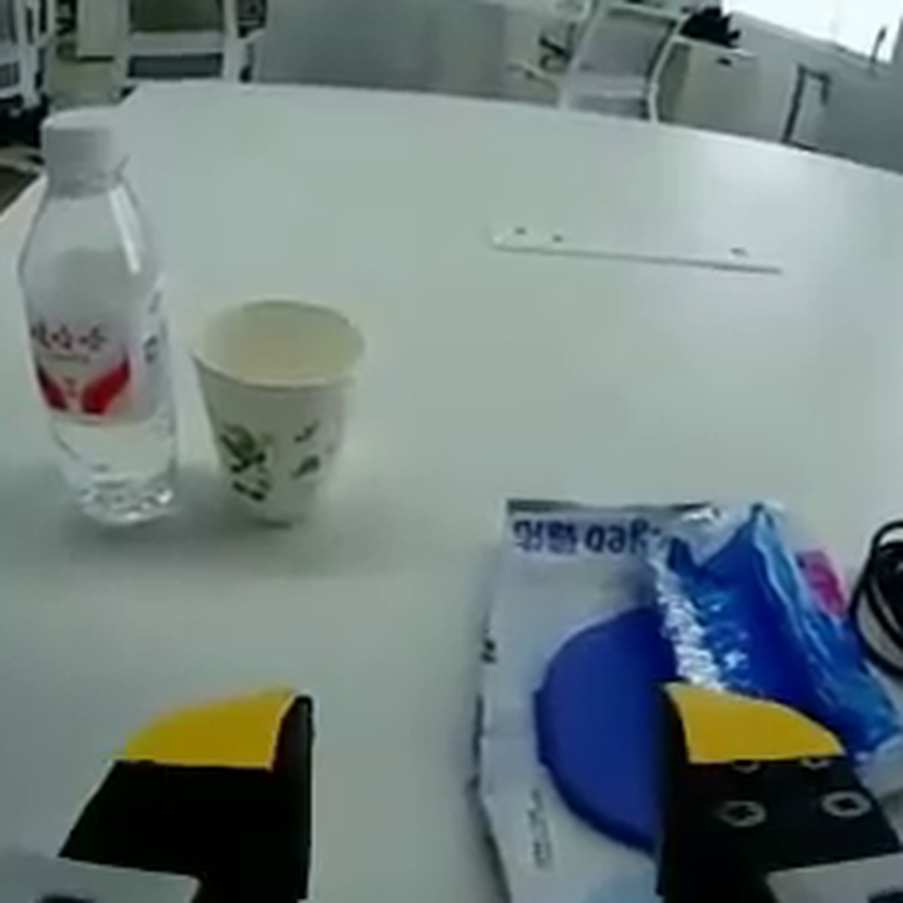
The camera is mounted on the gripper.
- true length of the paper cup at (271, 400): 0.09 m
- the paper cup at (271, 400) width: 0.06 m
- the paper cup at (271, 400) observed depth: 0.28 m
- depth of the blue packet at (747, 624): 0.27 m
